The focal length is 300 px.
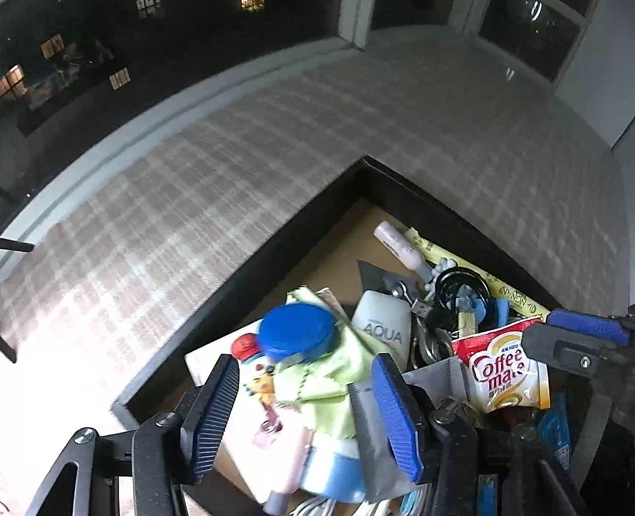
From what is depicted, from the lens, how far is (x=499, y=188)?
0.35 metres

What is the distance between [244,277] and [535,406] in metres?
0.21

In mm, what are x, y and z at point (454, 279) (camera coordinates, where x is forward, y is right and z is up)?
(211, 106, -15)

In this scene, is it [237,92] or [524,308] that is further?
[237,92]

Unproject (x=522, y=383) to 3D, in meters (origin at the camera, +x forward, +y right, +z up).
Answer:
(0.130, 0.120, -0.070)

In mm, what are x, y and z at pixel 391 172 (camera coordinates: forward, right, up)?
(267, 71, 82)

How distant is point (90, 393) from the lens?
0.19 meters

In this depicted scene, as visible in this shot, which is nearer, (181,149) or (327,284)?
(327,284)

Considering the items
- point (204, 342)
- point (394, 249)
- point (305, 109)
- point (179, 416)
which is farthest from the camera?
point (305, 109)

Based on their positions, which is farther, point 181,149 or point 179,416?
point 181,149

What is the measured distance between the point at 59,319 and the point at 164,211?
16.7 centimetres

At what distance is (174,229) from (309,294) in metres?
0.17

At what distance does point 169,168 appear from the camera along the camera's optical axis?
31.4 centimetres

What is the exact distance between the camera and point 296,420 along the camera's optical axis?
154 millimetres

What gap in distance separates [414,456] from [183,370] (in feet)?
0.62

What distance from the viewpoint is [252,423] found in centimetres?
16.1

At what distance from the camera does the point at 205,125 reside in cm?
35.6

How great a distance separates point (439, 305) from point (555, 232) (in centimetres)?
30.1

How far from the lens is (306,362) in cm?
15.9

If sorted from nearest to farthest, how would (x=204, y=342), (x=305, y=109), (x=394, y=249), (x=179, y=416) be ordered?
1. (x=179, y=416)
2. (x=204, y=342)
3. (x=394, y=249)
4. (x=305, y=109)

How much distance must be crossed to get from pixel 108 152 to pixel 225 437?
379 mm

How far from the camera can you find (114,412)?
14.8 centimetres

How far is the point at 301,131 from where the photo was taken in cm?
35.7
